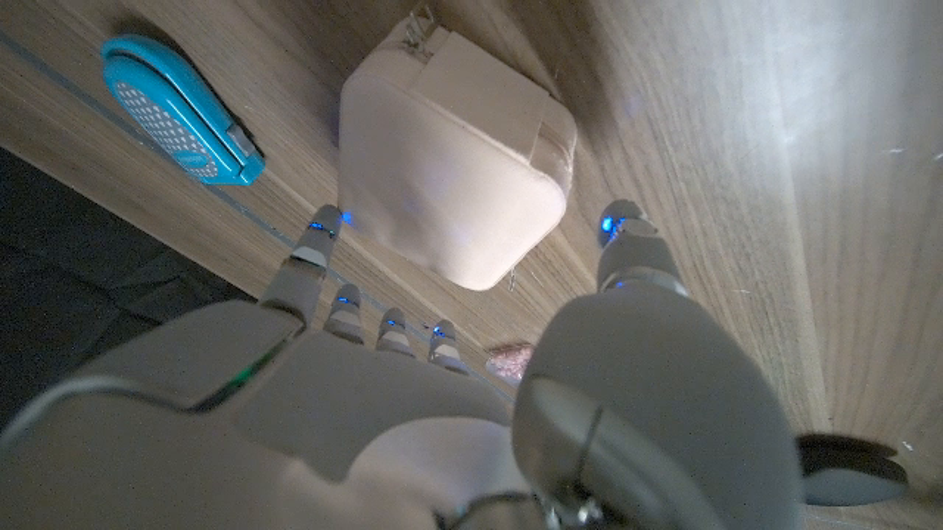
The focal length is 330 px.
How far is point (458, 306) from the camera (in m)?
0.333
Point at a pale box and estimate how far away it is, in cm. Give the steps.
Position in the image: (450, 153)
Edges: (343, 85), (551, 229)
Apparent span = √((551 − 343)² + (229 − 85)²) = 253 px
Actual span ≈ 9.5 cm
Depth = focal length × actual span / apparent span = 330 × 9.5 / 253 = 12.4 cm
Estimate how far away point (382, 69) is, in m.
0.115
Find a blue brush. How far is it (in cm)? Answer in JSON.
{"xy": [181, 109], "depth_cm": 19.2}
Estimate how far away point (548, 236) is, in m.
0.214
